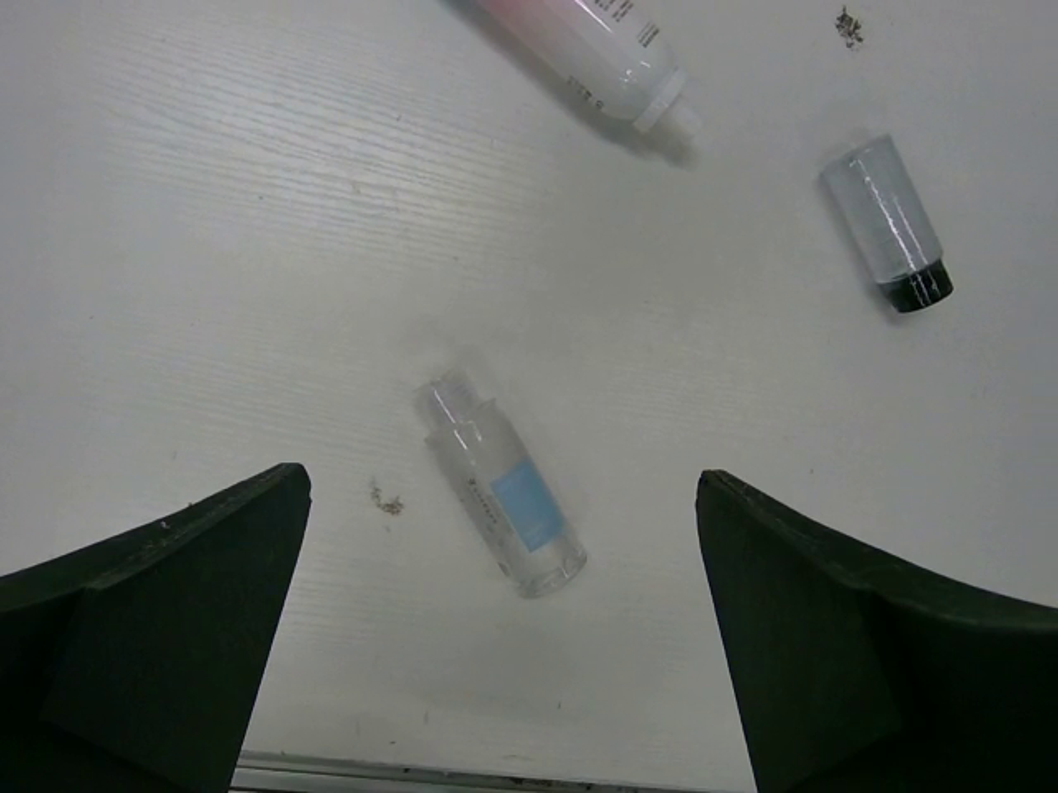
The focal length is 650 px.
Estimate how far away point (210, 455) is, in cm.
31.2
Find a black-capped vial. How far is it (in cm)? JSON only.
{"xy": [872, 189], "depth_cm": 32.9}
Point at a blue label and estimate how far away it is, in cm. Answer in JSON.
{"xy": [526, 503], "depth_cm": 30.0}
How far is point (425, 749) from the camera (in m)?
0.340
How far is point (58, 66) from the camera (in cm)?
29.0
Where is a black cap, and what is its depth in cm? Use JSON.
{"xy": [919, 289], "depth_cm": 33.8}
